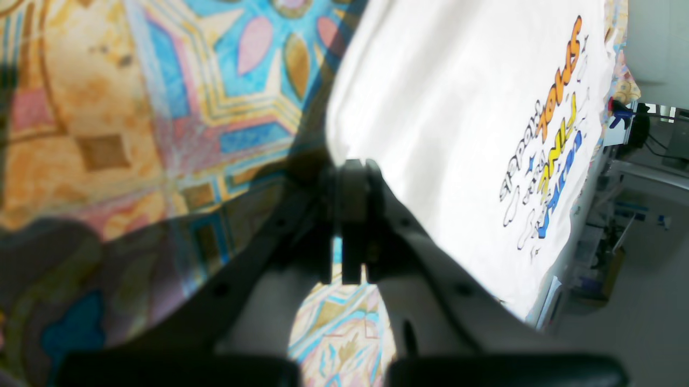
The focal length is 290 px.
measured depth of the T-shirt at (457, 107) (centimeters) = 16.3
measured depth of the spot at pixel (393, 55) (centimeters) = 11.6
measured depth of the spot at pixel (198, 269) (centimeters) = 8.7
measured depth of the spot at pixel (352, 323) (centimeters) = 15.1
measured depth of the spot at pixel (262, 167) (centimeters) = 9.2
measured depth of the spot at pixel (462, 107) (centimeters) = 16.6
